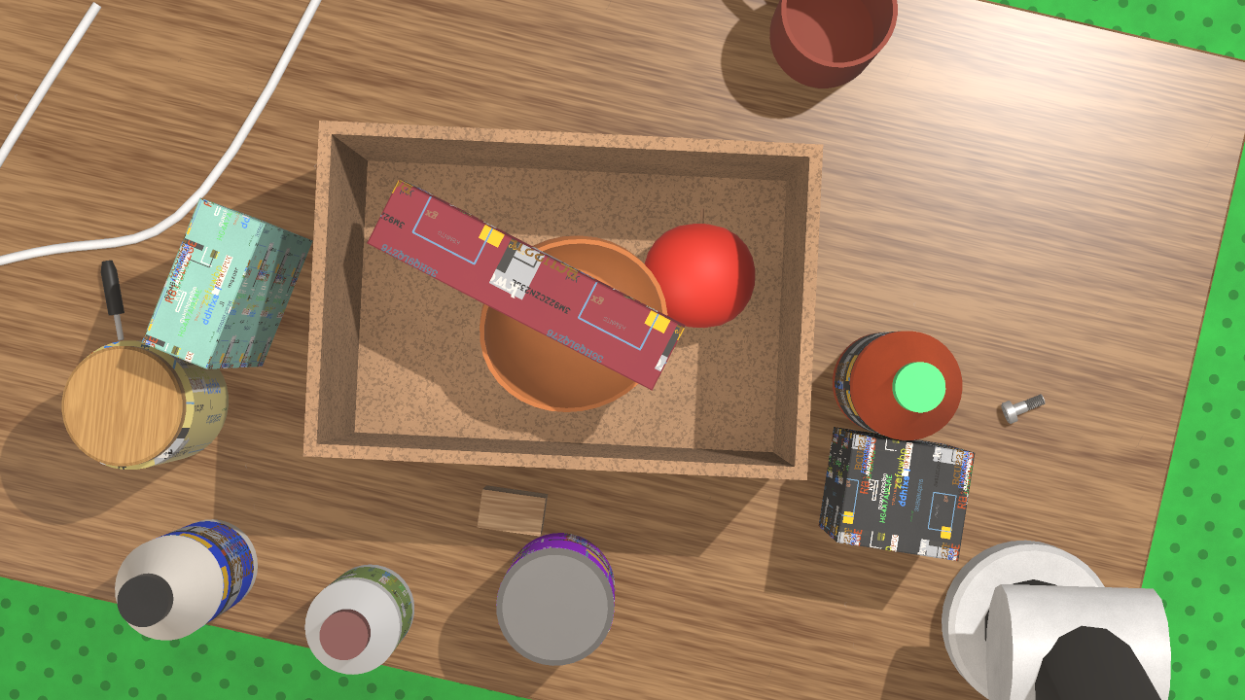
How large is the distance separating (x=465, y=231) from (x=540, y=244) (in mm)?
62

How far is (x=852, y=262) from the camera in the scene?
1346mm

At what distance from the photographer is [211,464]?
4.416 feet

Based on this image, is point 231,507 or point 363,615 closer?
point 363,615

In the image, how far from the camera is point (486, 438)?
1338 mm

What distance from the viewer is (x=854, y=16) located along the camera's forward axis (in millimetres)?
1342

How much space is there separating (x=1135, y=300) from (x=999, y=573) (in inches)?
8.26

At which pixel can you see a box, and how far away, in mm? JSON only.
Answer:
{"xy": [525, 284], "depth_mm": 1204}

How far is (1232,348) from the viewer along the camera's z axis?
2166mm

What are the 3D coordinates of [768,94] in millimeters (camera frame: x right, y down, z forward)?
(100, -174, 1346)

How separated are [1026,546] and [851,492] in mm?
158

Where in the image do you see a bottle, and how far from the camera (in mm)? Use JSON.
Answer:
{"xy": [898, 384], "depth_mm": 1174}

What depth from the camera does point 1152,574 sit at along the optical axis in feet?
7.106

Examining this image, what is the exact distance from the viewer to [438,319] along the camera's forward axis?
1343 millimetres

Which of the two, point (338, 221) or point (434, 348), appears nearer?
point (338, 221)

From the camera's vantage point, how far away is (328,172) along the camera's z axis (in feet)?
3.858

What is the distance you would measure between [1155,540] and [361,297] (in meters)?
1.147

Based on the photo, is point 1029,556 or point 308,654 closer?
point 1029,556

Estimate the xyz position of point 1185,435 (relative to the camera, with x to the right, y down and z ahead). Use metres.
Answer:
(0.616, 0.093, 2.166)
